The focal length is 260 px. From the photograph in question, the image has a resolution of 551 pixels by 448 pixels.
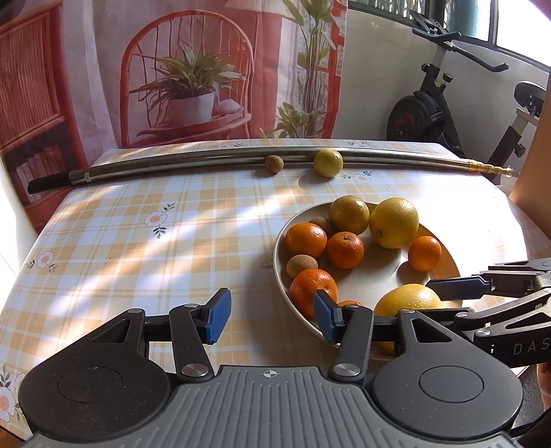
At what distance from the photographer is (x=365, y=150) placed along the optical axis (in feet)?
1.398

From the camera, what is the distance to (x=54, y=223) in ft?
0.945

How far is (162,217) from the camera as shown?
1.005 feet

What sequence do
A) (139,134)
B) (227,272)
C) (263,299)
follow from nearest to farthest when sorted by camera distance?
(263,299) < (227,272) < (139,134)

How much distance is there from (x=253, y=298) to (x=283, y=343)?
0.164 feet

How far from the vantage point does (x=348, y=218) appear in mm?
256

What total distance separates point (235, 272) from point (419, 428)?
221 millimetres

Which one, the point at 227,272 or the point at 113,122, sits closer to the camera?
the point at 227,272

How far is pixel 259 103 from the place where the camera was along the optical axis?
0.782 metres

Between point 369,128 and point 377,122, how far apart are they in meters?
0.072

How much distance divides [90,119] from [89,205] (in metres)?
0.293

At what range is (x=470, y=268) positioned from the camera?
0.828 feet

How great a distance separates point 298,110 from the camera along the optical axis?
909mm

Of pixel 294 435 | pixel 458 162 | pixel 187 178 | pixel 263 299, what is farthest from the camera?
pixel 458 162

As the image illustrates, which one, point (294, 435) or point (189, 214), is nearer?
point (294, 435)

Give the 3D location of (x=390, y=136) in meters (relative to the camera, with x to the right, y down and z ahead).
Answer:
(0.721, -0.584, 1.363)

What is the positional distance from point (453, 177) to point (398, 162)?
0.475 feet

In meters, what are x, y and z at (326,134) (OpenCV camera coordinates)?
(0.255, -0.453, 1.103)

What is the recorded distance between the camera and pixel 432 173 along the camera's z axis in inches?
17.37

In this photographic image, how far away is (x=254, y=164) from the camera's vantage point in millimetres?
417

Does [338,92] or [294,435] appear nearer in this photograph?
[294,435]

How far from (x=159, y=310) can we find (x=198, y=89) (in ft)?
2.003

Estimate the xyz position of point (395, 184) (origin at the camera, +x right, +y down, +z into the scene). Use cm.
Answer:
(21.1, -8.3, 39.6)
